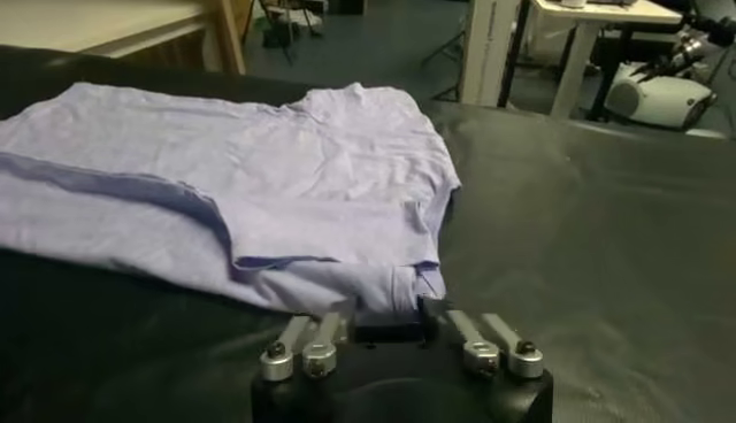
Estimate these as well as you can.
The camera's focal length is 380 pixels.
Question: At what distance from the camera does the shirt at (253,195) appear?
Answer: That's 34.4 cm.

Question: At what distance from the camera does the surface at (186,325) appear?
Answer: That's 25.0 cm.

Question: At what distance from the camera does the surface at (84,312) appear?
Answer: That's 25.7 cm.

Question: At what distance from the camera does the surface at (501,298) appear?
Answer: That's 27.4 cm.

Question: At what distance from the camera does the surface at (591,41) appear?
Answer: That's 117.6 cm.

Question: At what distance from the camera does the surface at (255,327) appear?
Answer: That's 25.0 cm.

